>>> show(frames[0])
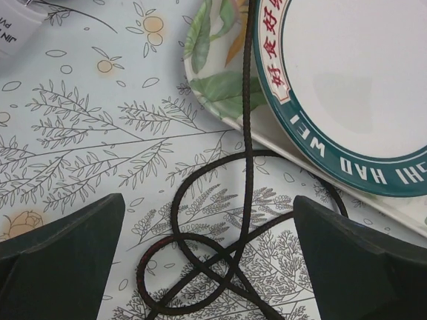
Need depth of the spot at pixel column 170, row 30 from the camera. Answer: ~193 millimetres
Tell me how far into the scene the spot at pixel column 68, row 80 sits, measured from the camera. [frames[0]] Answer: ~176 millimetres
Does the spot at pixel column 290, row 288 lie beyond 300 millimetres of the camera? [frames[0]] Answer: no
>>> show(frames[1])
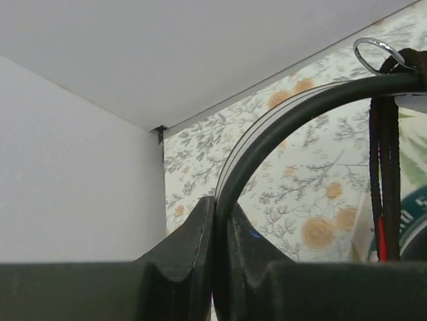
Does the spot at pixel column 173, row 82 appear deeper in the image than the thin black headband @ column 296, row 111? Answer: yes
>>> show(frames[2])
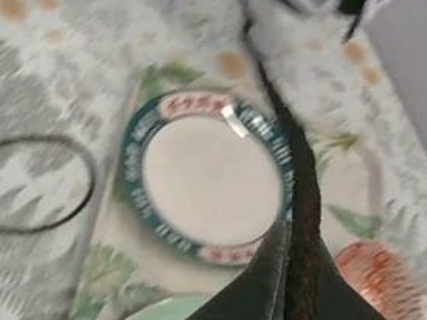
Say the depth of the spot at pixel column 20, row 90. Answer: ~601 millimetres
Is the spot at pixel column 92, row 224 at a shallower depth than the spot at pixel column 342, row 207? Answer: yes
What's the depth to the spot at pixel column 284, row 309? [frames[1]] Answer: ~33 millimetres
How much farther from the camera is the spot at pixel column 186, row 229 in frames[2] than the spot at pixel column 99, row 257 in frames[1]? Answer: 119 millimetres
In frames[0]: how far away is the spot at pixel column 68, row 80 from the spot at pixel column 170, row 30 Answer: ~73 millimetres
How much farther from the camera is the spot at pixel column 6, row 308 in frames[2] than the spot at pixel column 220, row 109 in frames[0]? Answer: 320 millimetres
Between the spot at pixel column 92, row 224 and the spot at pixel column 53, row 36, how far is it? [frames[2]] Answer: ~206 millimetres
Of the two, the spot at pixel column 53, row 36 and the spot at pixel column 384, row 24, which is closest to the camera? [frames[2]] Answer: the spot at pixel column 53, row 36
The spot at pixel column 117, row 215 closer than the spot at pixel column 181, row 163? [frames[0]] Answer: yes
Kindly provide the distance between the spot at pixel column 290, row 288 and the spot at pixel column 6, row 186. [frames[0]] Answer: ~188 millimetres
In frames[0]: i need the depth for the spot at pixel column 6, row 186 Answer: ~163 millimetres
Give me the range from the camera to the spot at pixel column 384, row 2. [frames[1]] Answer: ~430 millimetres
